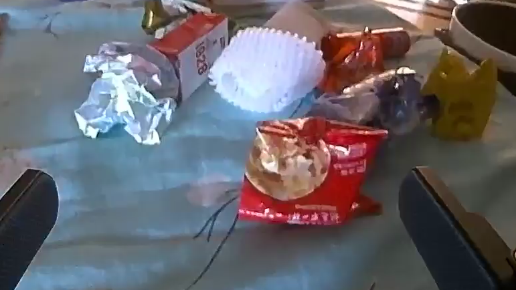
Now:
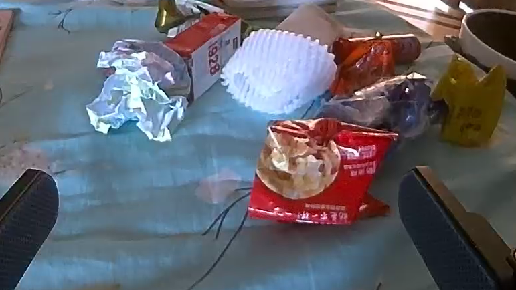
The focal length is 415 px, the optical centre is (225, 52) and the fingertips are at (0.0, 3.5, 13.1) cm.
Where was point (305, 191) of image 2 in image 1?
[295, 192]
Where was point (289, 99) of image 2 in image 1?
[278, 98]
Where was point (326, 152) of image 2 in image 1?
[316, 151]
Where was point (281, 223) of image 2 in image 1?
[272, 224]
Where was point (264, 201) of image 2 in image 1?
[254, 203]
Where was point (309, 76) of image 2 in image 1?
[297, 74]
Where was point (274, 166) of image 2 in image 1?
[263, 167]
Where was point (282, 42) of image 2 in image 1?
[270, 40]
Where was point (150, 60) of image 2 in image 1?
[136, 63]
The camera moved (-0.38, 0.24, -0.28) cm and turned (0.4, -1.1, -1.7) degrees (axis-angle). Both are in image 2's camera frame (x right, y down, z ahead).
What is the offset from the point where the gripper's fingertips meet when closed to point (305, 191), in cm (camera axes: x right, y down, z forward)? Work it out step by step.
Same point in image 1: (295, 192)
Lens distortion: small
Without the rotation = (295, 192) rotated by (-0.4, 1.1, 1.7) degrees = (299, 198)
Parallax in y = 198 − 191 = 7 px, too small to triangulate
Depth by eye ≈ 21.2 cm
Right of the camera ≈ 4.3 cm
Down from the camera ≈ 7.5 cm
Offset = (right, down, depth) − fingertips = (4.3, 7.5, 21.2) − (0.0, 3.5, 13.1) = (4.3, 4.0, 8.1) cm
Between the fingers? no
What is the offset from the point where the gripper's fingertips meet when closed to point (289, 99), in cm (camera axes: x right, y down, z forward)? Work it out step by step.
Same point in image 1: (278, 98)
Lens distortion: small
Without the rotation = (278, 98) rotated by (-0.4, 1.1, 1.7) degrees = (285, 103)
Parallax in x = 285 − 289 = -4 px, too small to triangulate
Depth by eye ≈ 30.8 cm
Right of the camera = (x − centre x) × depth / focal length = (289 − 225) × 30.8 / 415 = 4.7 cm
Down from the camera = (y − centre y) × depth / focal length = (99 − 52) × 30.8 / 415 = 3.5 cm
Offset = (right, down, depth) − fingertips = (4.7, 3.5, 30.8) − (0.0, 3.5, 13.1) = (4.7, 0.0, 17.7) cm
Between the fingers? no
